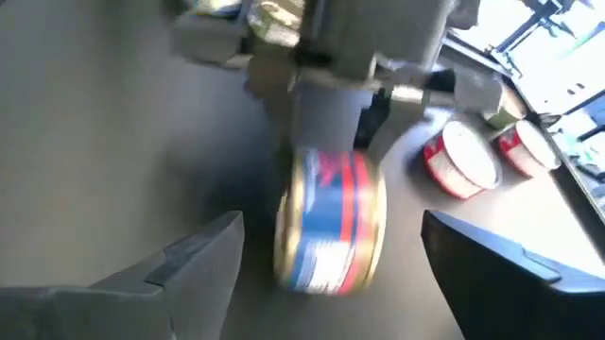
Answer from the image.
[INFO] finger-to-lid near (469, 151) gap: 29.4 centimetres
[INFO] distance, fingertips to the blue-and-red salmon tin near (333, 208): 4.2 centimetres
